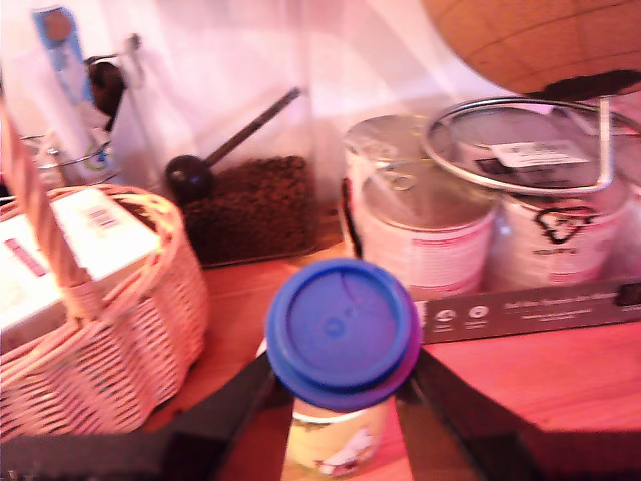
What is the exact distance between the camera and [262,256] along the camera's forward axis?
0.472 metres

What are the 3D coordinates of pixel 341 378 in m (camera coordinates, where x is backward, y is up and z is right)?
(-0.086, -0.026, 0.003)

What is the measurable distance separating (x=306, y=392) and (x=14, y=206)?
34.6cm

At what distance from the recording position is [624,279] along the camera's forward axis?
352 millimetres

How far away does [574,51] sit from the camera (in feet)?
0.858

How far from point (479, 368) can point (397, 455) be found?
10.0 cm

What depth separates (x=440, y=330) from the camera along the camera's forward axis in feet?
1.199

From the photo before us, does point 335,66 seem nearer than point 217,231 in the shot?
No

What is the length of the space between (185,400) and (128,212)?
0.493 feet

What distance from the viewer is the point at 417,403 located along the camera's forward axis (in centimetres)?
9.5

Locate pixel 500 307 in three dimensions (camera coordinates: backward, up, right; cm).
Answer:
(-35.7, -5.0, 13.9)

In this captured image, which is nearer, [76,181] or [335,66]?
[76,181]

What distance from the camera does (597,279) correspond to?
1.170ft

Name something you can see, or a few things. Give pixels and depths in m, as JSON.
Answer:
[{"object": "bright blue coffee capsule", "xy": [340, 330], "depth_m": 0.094}, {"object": "coffee cup", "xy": [336, 441], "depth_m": 0.257}]

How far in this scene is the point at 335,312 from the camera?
96mm

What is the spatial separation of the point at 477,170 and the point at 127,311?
27.3 centimetres

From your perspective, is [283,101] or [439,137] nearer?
[439,137]

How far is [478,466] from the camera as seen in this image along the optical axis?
0.066 metres
